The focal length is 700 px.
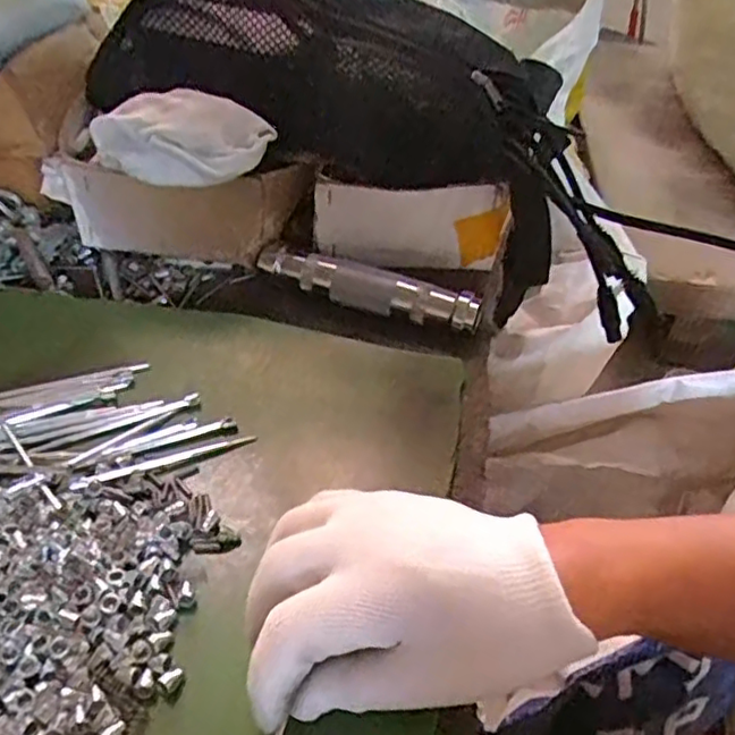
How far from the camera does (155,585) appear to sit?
29.7 centimetres

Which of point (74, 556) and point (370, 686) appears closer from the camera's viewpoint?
point (370, 686)

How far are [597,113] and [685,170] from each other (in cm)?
24.2

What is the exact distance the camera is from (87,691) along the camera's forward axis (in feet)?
0.873

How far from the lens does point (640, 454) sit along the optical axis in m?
0.654

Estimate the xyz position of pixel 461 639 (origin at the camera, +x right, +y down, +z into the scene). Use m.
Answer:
(0.033, 0.096, 0.246)

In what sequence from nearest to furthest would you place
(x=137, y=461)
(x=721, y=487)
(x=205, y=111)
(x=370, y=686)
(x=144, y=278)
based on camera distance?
(x=370, y=686), (x=137, y=461), (x=205, y=111), (x=144, y=278), (x=721, y=487)

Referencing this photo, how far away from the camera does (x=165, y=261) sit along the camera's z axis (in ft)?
1.485

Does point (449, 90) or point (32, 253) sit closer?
point (449, 90)

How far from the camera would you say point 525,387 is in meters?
0.626

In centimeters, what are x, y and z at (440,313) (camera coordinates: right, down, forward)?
(4.4, -3.2, 41.6)

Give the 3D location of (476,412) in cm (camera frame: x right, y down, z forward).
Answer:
(6.1, 2.5, 38.8)

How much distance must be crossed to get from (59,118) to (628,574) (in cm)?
40.8

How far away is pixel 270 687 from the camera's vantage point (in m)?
0.235

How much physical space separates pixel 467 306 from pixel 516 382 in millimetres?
230

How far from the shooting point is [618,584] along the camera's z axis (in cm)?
26.6

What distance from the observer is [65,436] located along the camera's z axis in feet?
1.167

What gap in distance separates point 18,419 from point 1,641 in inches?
4.72

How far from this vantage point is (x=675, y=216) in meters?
1.371

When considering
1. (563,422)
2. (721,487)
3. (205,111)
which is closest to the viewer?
(205,111)

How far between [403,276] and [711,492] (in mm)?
415

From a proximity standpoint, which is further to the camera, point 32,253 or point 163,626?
point 32,253

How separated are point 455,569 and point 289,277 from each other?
246 millimetres
